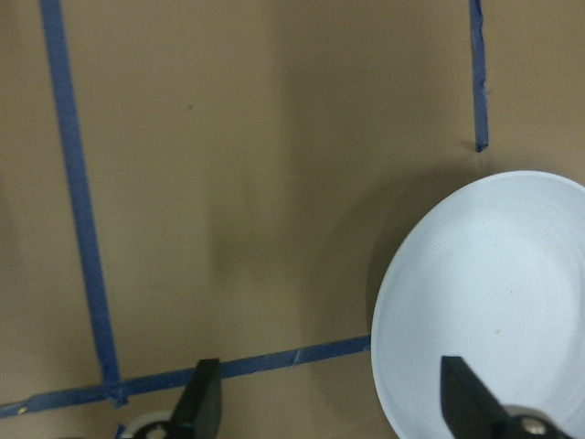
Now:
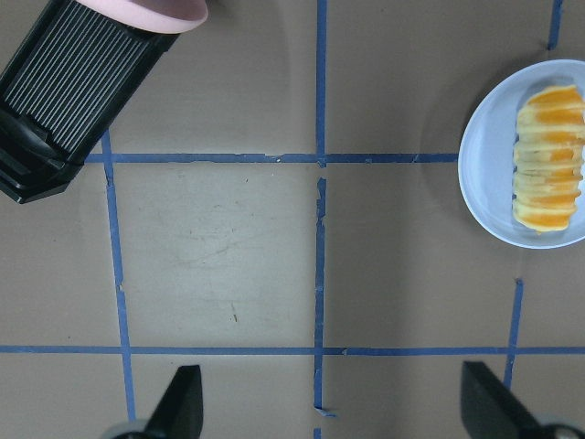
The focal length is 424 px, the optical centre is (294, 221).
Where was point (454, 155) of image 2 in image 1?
[363, 339]
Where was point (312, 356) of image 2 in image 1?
out of view
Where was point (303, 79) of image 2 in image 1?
[54, 246]
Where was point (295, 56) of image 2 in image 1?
[30, 204]
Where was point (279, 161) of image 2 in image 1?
[23, 411]
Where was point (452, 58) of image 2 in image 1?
[333, 180]
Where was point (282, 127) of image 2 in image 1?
[21, 345]
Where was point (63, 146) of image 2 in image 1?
out of view
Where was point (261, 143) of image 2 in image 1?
out of view
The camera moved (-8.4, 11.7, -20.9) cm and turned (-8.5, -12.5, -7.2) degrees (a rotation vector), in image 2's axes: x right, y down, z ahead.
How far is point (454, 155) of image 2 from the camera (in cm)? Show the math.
Same point in image 1: (363, 339)
Lens distortion: small
With the camera's turn undone = (363, 339) rotated by (8.5, 12.5, 7.2) degrees = (447, 292)
Disparity in y = 292 - 155 = 137 px
Pixels from centre = 292 - 221 = 71 px
Depth = (focal length · move down - pixels from centre · move ahead) / disparity = (424 · 11.7 - 71 · (-20.9)) / 137 = (4960.8 - (-1483.9)) / 137 = 6444.7 / 137 = 47.0 cm
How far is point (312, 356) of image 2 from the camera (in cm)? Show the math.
Same point in image 1: out of view, so can't triangulate
Estimated depth ≈ 52.9 cm
